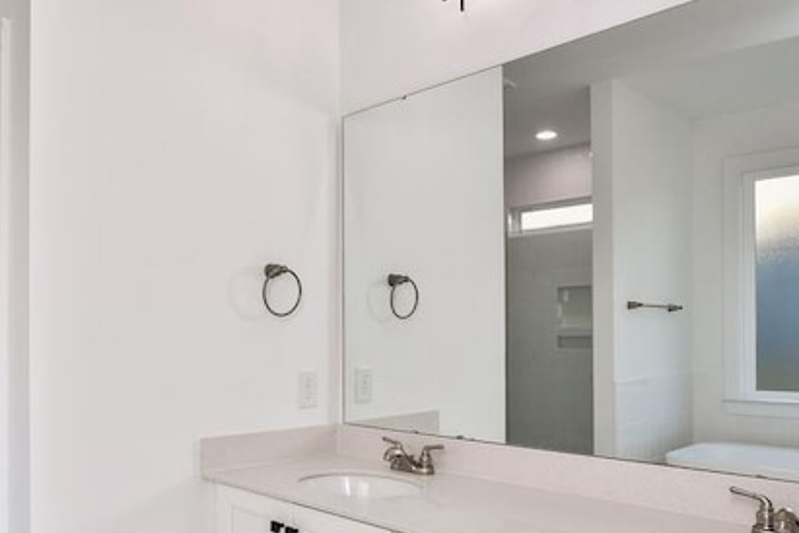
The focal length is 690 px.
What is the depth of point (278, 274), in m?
2.252
